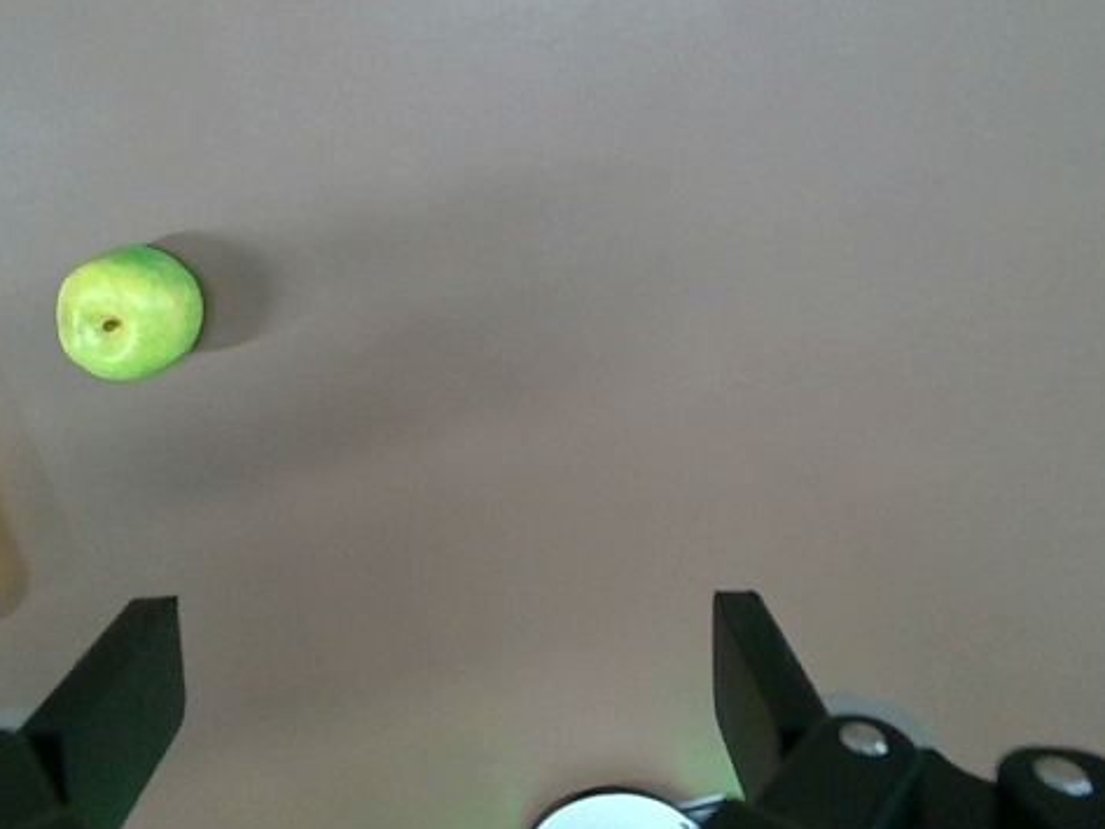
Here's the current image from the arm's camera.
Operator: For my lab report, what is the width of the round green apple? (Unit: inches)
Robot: 3.2 in
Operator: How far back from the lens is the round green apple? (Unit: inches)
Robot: 20.4 in
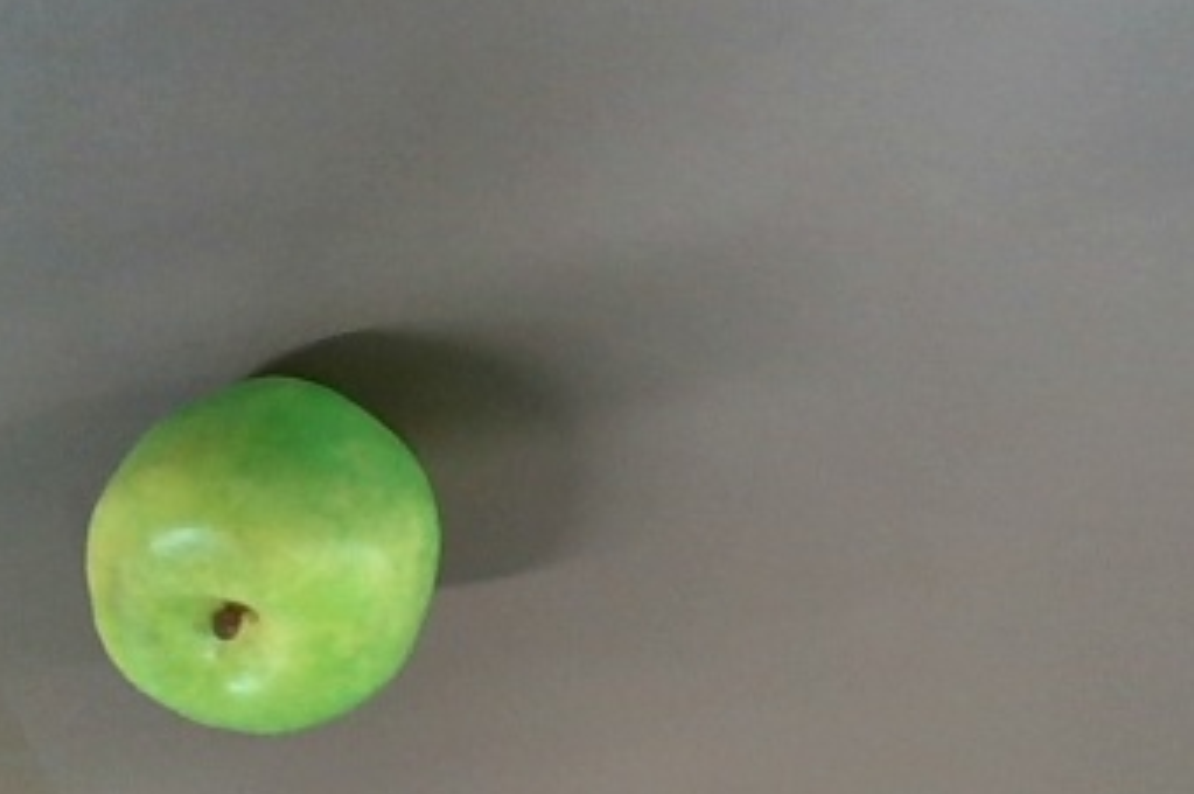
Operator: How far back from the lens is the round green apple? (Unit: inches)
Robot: 11.5 in
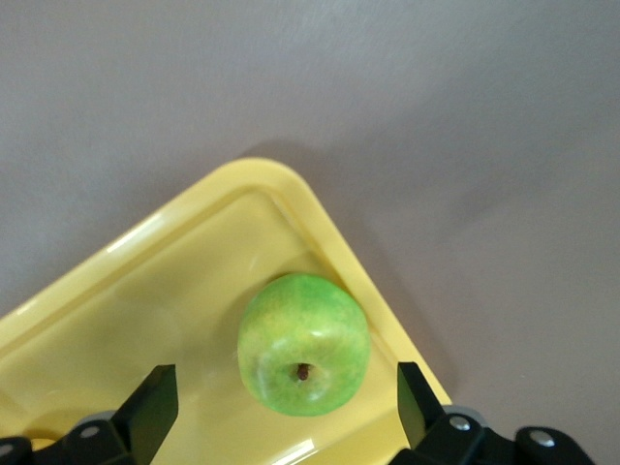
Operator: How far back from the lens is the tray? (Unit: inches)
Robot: 10.1 in
